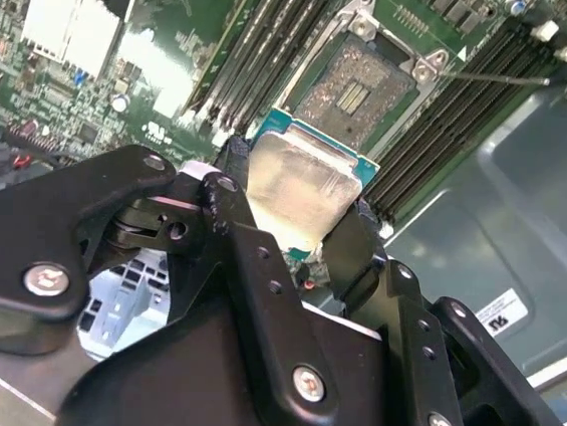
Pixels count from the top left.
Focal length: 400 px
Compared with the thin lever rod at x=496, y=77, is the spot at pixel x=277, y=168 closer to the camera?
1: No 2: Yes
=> 2: Yes
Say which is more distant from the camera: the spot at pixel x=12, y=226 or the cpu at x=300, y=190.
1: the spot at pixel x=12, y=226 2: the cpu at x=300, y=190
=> 2: the cpu at x=300, y=190
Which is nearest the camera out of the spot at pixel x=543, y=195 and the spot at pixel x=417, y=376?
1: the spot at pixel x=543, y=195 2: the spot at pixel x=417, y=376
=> 2: the spot at pixel x=417, y=376
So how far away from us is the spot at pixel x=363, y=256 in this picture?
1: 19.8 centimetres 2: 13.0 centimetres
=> 2: 13.0 centimetres
